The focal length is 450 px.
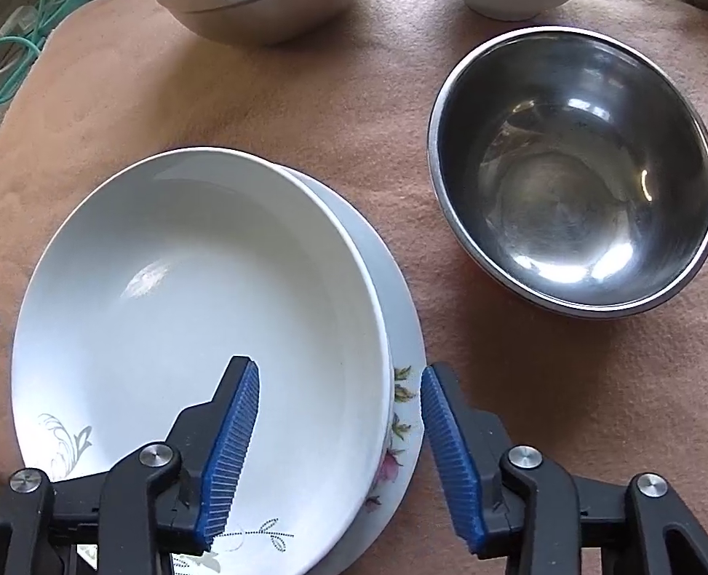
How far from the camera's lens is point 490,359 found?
0.564ft

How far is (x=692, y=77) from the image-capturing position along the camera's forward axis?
0.177 m

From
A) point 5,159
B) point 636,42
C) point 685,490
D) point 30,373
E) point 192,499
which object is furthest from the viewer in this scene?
point 5,159

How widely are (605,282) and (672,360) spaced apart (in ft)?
0.175

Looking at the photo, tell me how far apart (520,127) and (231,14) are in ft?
0.491

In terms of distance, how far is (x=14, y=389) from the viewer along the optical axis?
16.2 cm

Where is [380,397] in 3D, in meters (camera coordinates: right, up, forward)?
(0.008, -0.031, 0.123)

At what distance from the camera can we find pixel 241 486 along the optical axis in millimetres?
158

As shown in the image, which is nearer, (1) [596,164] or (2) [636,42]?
(1) [596,164]

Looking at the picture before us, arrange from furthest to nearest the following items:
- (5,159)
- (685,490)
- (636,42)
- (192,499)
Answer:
(5,159) → (636,42) → (685,490) → (192,499)

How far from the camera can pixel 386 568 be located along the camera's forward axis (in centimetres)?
15.9

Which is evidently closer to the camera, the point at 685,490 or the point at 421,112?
the point at 685,490

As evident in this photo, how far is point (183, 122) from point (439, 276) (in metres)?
0.174

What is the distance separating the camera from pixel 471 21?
0.216m

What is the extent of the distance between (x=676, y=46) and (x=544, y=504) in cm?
26.3

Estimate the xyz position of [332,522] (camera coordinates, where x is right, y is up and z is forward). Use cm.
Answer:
(-0.6, -7.2, 12.2)

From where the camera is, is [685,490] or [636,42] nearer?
[685,490]

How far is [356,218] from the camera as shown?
0.564ft

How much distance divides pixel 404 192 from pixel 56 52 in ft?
1.202

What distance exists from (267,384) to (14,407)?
0.413 ft

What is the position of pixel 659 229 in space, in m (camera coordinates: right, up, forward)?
(0.116, 0.020, 0.140)

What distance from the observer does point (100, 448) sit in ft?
0.562

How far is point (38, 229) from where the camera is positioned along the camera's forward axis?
254 millimetres
